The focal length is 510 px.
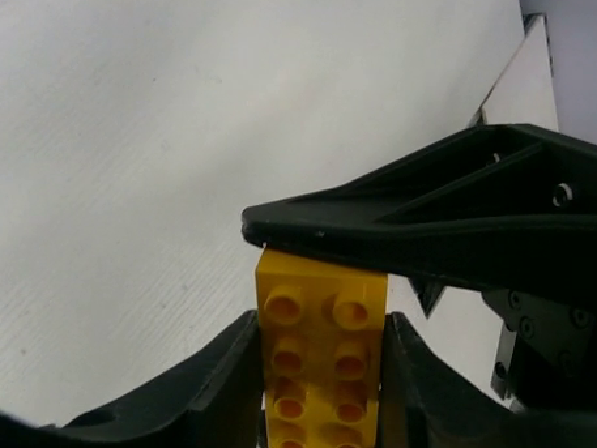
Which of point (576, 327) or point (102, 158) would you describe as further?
point (102, 158)

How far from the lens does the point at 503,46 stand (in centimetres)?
57.7

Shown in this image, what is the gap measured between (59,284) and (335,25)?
254 mm

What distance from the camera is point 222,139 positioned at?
12.68 inches

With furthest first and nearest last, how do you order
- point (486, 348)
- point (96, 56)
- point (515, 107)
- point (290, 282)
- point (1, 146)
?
point (486, 348) > point (515, 107) > point (96, 56) > point (1, 146) > point (290, 282)

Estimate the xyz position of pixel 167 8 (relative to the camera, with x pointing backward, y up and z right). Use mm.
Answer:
(-284, 113, -68)

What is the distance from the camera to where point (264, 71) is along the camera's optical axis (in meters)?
0.337

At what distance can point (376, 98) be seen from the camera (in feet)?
1.398

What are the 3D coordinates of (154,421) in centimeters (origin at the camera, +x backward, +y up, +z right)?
(-7.0, -2.7, -2.0)

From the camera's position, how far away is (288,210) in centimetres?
13.1

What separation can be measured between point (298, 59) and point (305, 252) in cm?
26.2

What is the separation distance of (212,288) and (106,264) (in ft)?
0.242

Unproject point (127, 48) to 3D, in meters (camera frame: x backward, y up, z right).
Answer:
(-0.271, 0.088, -0.086)

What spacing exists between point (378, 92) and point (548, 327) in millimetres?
314

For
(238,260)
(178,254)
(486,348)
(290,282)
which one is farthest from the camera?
(486,348)

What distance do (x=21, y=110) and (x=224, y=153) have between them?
114mm

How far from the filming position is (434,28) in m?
0.469

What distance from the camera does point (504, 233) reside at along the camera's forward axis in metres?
0.100

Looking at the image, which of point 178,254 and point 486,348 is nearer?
point 178,254

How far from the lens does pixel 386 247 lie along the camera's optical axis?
0.371 feet

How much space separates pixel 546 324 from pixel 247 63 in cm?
24.7

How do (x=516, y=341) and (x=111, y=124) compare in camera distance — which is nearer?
(x=516, y=341)

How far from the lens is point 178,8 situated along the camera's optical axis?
11.36 inches
